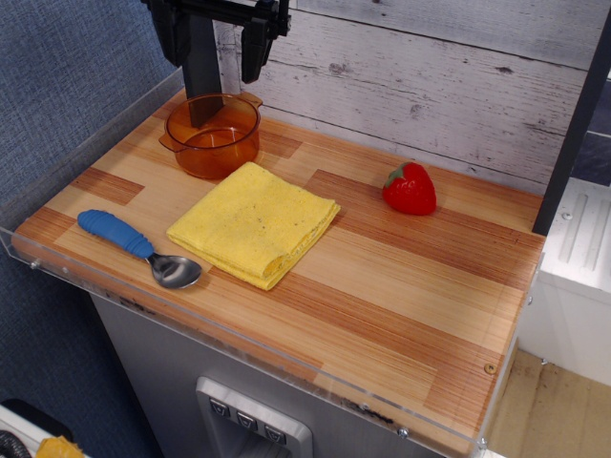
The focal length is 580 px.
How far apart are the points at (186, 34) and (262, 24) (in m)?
0.078
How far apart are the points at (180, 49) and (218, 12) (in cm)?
4.9
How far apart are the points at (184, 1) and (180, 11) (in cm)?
0.9
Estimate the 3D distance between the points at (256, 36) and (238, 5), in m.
0.026
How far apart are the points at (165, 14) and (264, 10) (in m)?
0.066
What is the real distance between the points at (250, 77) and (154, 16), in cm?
7.3
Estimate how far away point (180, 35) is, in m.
0.404
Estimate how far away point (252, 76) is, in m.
0.397
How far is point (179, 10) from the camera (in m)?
0.381
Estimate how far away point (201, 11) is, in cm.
37.8
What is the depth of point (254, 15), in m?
0.364
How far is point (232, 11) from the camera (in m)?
0.372
